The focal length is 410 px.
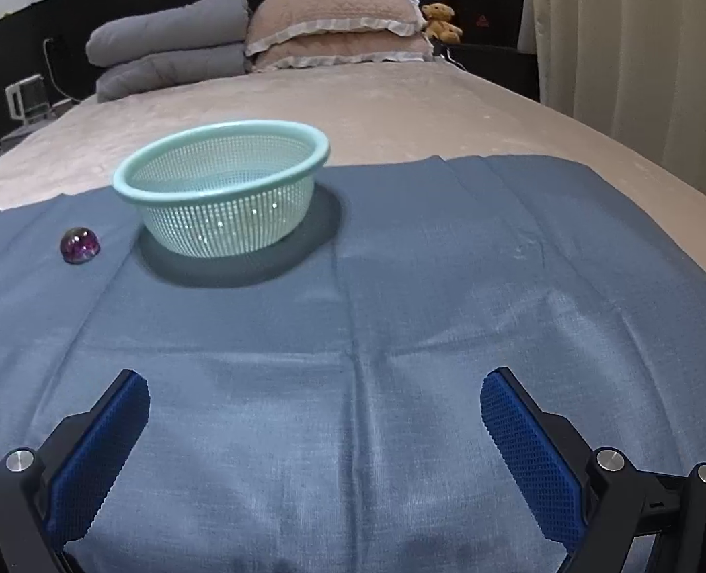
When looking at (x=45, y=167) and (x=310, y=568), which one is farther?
(x=45, y=167)

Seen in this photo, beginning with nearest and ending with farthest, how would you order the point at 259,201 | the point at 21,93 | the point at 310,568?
the point at 310,568, the point at 259,201, the point at 21,93

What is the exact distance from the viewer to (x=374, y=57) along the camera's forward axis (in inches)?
51.21

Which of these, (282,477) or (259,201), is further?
(259,201)

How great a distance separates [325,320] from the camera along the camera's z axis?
27.5 centimetres

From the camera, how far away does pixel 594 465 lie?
67 millimetres

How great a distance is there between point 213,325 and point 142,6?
183.6 cm

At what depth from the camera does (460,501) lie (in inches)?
6.90

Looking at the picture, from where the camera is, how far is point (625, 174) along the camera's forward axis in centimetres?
47.0

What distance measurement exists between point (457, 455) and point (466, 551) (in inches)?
2.03

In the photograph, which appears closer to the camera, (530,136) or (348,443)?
(348,443)

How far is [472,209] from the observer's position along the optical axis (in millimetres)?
383

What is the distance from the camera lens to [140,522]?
0.537ft

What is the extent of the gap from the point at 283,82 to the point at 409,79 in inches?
13.77

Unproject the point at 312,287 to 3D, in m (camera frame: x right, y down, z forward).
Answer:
(-0.029, 0.001, 0.305)

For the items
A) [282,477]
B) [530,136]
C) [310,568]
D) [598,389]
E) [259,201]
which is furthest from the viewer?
[530,136]

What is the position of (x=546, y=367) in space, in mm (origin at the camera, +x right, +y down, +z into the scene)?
(118, 50, 230)

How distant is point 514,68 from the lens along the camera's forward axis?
1475 mm

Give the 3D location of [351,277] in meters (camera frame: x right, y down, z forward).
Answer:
(-0.001, -0.007, 0.312)

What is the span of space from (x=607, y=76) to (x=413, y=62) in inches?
27.56

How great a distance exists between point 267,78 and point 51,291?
104.7 cm

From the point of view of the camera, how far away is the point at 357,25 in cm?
123.9

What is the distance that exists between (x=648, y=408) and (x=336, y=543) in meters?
0.192
